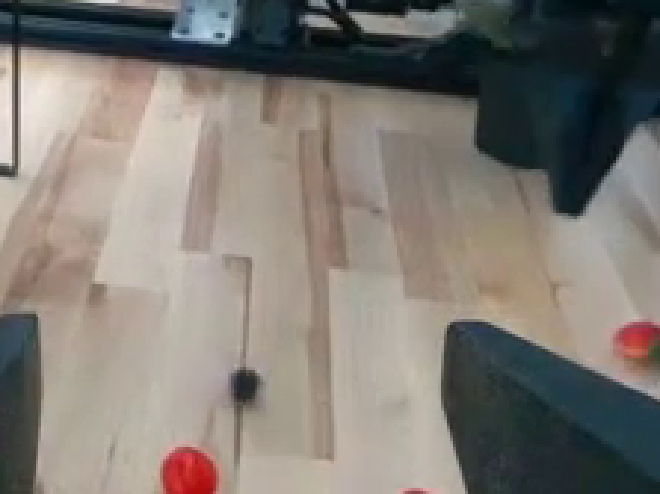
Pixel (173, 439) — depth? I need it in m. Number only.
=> 0.445
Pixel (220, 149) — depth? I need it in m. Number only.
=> 0.660
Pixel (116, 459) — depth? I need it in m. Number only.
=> 0.429
